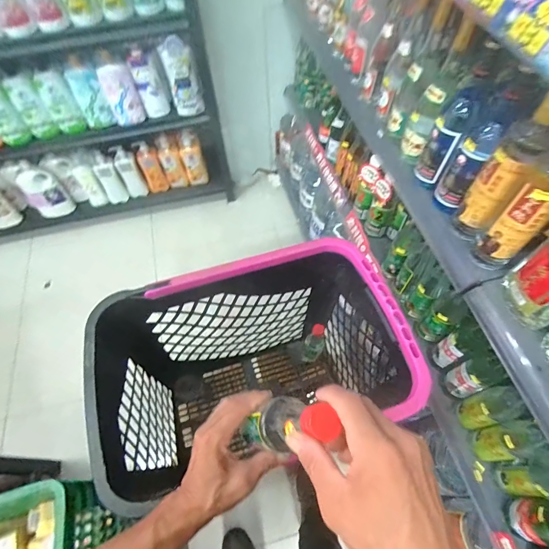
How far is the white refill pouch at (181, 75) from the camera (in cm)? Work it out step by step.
Opposite edges: (169, 34), (194, 115)
Actual span ≈ 31.5 cm
Apparent span = √((194 - 169)² + (115 - 34)²) = 85 px
Focal length ≈ 340 px
Distance = focal length · actual span / apparent span = 340 · 31.5 / 85 = 126.0 cm
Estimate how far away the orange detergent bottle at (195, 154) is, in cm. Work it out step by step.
Opposite edges: (184, 129), (200, 185)
Actual span ≈ 27.2 cm
Apparent span = √((200 - 184)² + (185 - 129)²) = 58 px
Distance = focal length · actual span / apparent span = 340 · 27.2 / 58 = 159.4 cm
